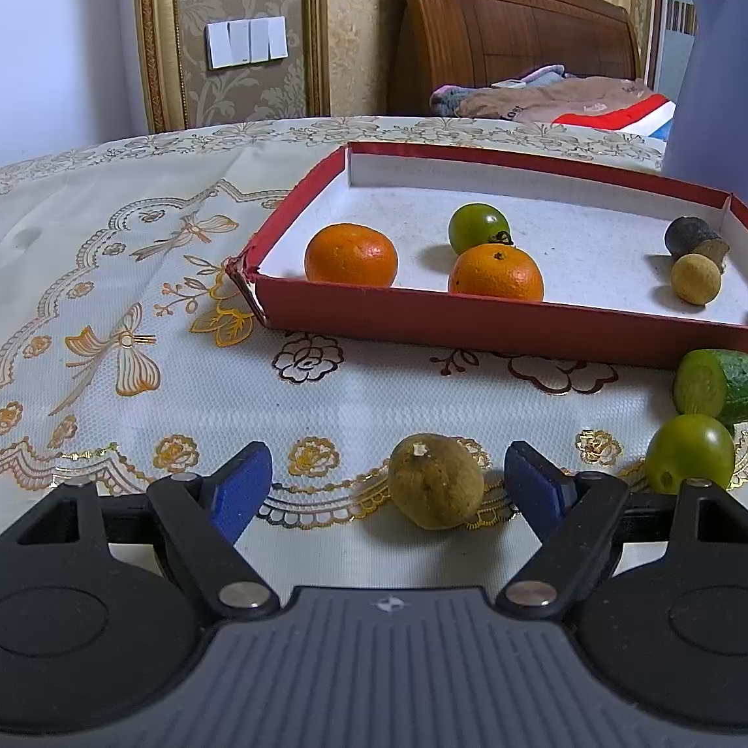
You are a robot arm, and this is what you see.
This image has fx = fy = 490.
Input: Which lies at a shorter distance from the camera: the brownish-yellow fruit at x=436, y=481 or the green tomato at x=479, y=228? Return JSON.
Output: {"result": "brownish-yellow fruit"}
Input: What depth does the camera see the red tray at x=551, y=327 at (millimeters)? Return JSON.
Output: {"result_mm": 197}
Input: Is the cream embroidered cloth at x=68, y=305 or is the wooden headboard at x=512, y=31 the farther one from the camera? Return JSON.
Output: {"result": "wooden headboard"}
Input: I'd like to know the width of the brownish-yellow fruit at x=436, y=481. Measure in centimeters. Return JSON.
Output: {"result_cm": 3.0}
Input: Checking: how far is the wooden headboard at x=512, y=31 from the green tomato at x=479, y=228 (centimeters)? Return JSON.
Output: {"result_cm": 137.0}
